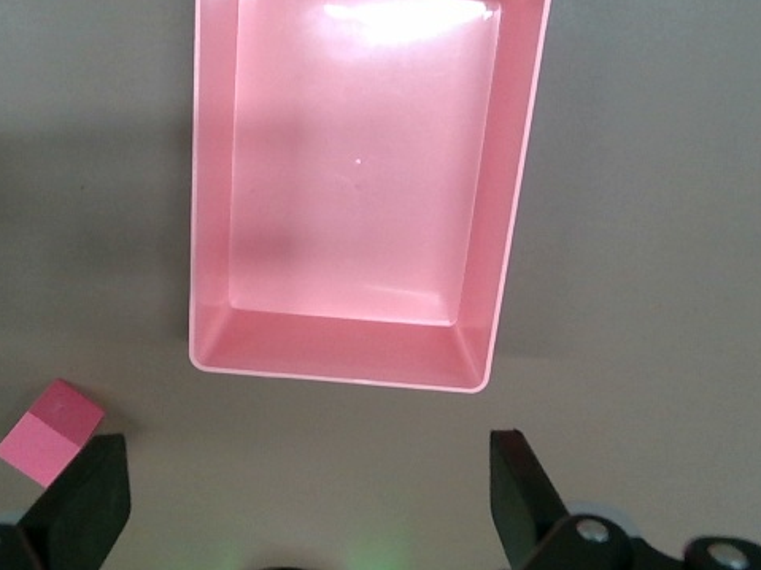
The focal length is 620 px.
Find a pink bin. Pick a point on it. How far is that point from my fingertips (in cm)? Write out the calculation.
Where the fingertips would meet: at (310, 440), depth ~ 16.4 cm
Pink bin: at (363, 358), depth ~ 53.2 cm
Ahead = object depth - fingertip depth = 53.2 - 16.4 = 36.8 cm
Right of the fingertips ~ 2.2 cm
Down from the fingertips ~ 6.3 cm
Straight-line distance = sqrt(ahead**2 + right**2 + down**2) = sqrt(36.8**2 + 2.2**2 + 6.3**2) = 37.4 cm
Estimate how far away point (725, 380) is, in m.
0.602
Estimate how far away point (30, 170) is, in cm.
55.8
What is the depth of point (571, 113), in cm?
53.7
